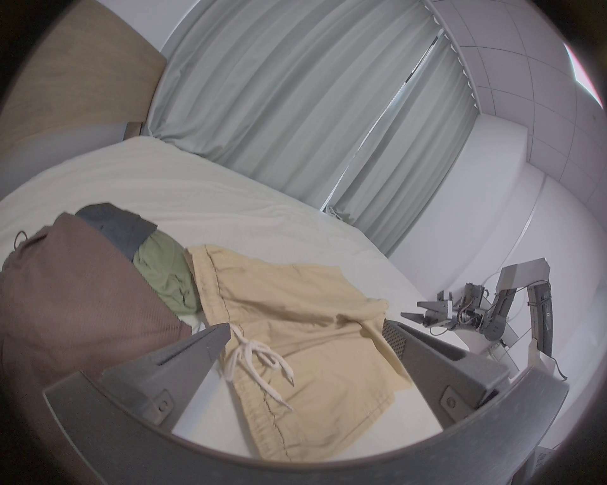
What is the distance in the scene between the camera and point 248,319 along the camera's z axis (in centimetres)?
21.0

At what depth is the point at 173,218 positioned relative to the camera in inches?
12.02

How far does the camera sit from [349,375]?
0.777ft

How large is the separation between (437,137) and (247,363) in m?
2.258

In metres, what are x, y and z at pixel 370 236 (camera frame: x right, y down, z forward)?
(0.768, -0.078, 1.811)

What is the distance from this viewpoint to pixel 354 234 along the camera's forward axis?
4.427 feet

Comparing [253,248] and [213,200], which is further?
[213,200]

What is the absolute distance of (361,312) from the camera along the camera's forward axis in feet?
1.029

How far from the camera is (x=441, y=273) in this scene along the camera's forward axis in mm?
1624

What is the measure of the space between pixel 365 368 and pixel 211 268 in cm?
33.2

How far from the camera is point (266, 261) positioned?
0.390 meters

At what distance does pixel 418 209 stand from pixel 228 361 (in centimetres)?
231.5

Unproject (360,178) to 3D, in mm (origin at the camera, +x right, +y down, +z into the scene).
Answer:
(503, -566, 1335)

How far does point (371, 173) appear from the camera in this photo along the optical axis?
1301 millimetres

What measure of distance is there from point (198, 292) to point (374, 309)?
36.9 centimetres

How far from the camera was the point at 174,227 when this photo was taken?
290 millimetres

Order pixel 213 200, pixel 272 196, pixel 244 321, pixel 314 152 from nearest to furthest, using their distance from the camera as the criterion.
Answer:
pixel 244 321, pixel 213 200, pixel 272 196, pixel 314 152

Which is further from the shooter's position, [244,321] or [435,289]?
[435,289]

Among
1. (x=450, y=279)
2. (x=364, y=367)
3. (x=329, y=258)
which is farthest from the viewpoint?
(x=450, y=279)

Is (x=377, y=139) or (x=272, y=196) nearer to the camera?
(x=272, y=196)

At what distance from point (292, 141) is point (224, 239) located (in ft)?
3.060

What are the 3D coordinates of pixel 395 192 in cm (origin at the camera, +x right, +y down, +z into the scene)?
(97.8, -53.6, 156.4)

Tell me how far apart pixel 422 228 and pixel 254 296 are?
7.567 feet
